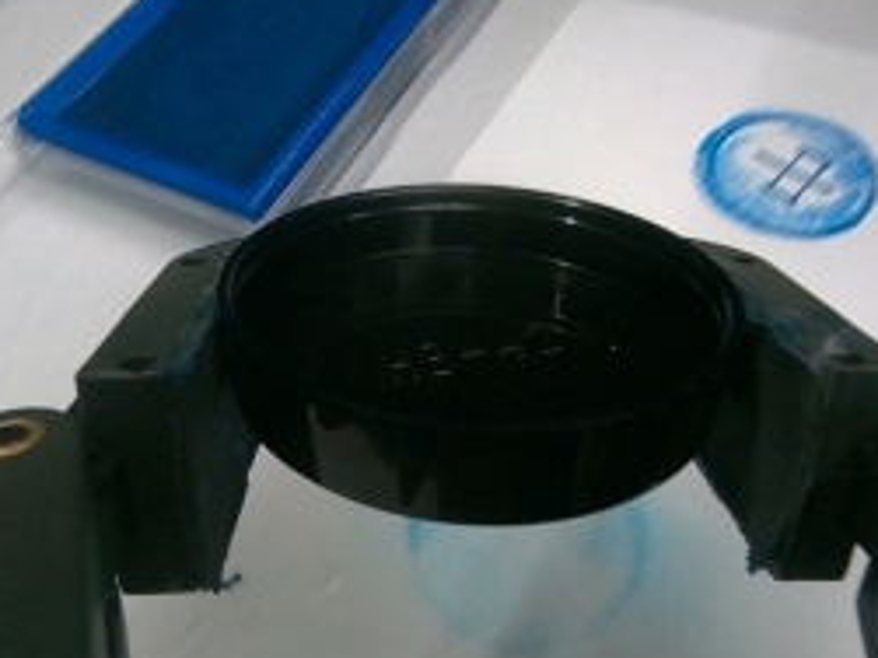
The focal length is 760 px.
Question: If a push sent the shallow black round plastic lid sliding away from the blue imprint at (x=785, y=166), which direction would it head from the camera's viewpoint, left or right?
Answer: Left

Question: If you cut the photo vertically between the blue imprint and the shallow black round plastic lid, would the shallow black round plastic lid be on the left-hand piece?
Answer: Yes

Question: Does the shallow black round plastic lid fail to be nearer the camera than the blue imprint?
Answer: No

Question: With only the camera's flash lighting them and equally reflective surfaces, which should I tell someone will look dimmer, the shallow black round plastic lid or the blue imprint?
Answer: The blue imprint

